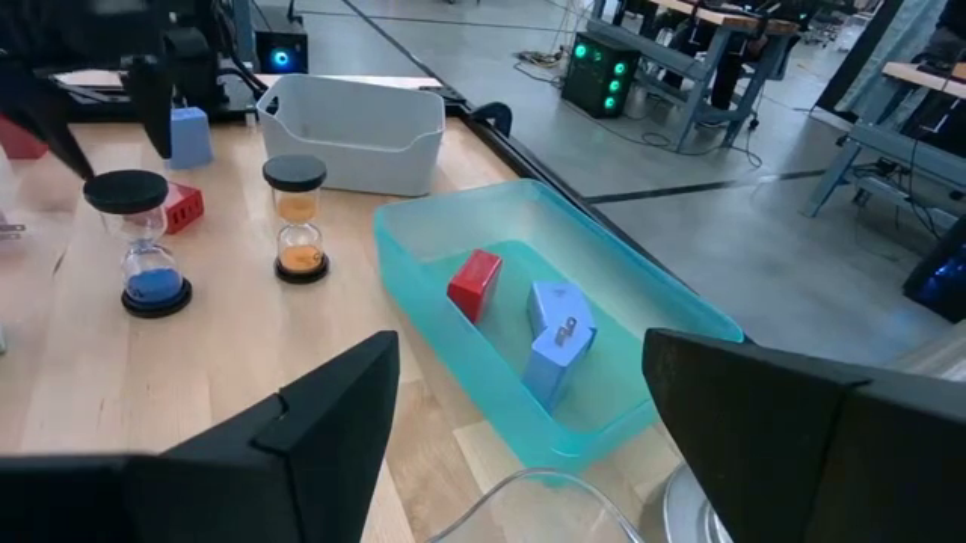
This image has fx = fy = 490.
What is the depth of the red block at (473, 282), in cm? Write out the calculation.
True size ~ 3.1 cm
Edges: (456, 273), (491, 292)
Size in pixels = sqrt((491 - 456)**2 + (292 - 273)**2) = 40 px
Depth = focal length * true size / size in pixels = 490 * 3.1 / 40 = 38.0 cm
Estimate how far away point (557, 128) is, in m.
3.214
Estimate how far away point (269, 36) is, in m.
2.287
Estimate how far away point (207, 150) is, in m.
0.541
